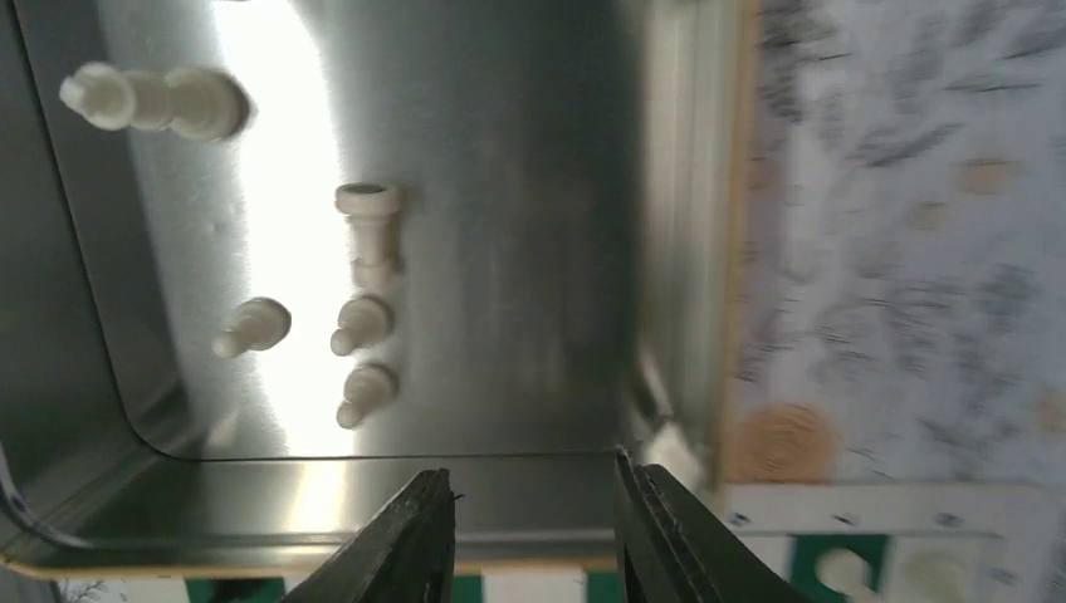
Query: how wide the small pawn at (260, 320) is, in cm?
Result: 1.5 cm
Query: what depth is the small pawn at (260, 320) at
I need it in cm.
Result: 16.0 cm
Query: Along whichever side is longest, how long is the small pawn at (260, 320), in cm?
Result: 2.1 cm
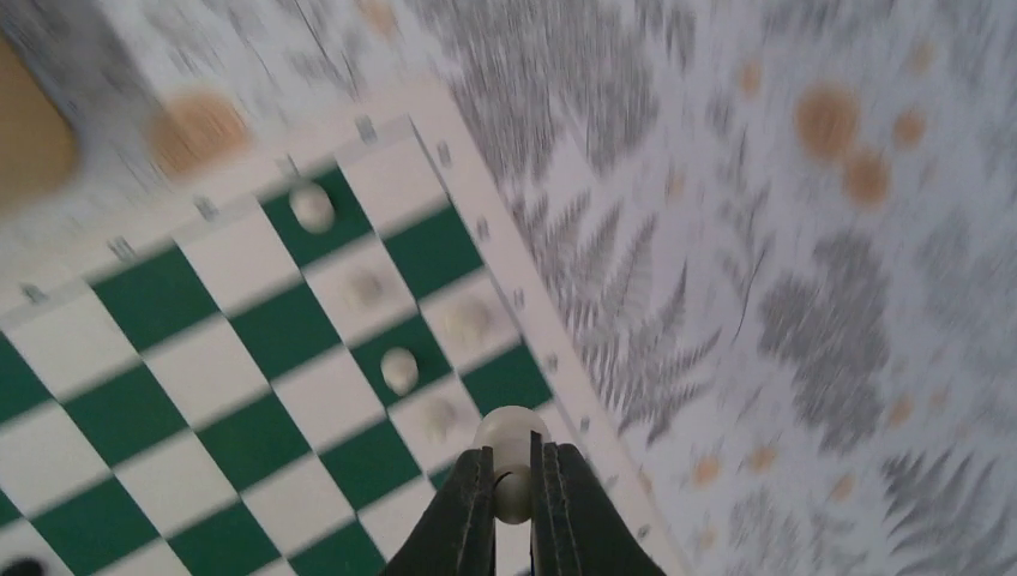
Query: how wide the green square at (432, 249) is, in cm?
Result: 3.5 cm
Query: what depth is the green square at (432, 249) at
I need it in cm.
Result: 23.5 cm
